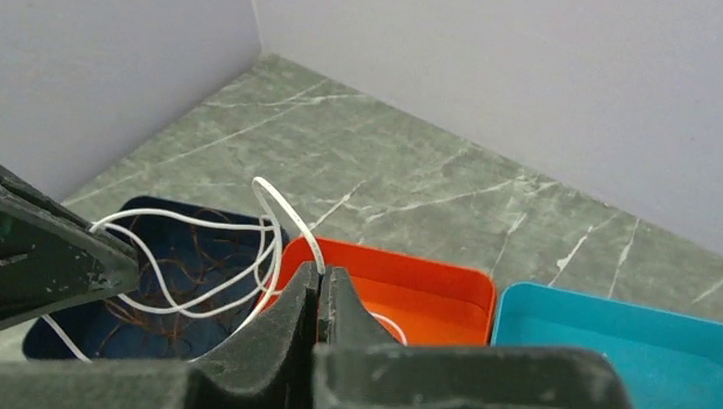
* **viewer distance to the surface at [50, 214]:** 172 mm.
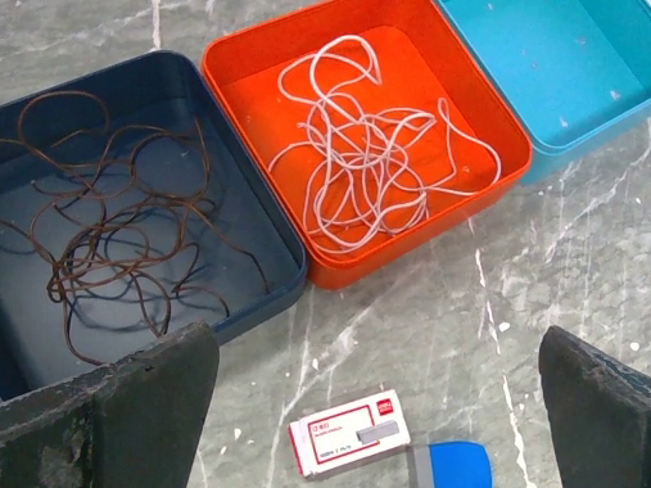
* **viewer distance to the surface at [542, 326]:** 409 mm.
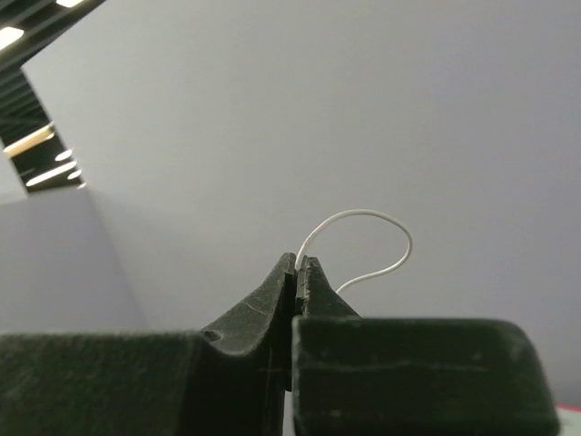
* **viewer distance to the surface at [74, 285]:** 954 mm.
